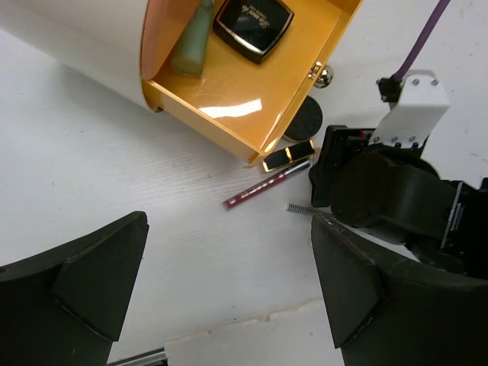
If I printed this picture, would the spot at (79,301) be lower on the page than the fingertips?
yes
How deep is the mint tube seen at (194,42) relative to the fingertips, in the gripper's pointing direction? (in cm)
20.0 cm
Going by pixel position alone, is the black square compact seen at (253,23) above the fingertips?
yes
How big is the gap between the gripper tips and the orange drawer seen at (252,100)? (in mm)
196 mm
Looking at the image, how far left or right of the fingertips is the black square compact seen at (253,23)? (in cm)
right: 1.9 cm
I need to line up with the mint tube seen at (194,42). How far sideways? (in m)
left: 0.037 m
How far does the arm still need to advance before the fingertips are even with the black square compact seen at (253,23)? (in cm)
23.6 cm
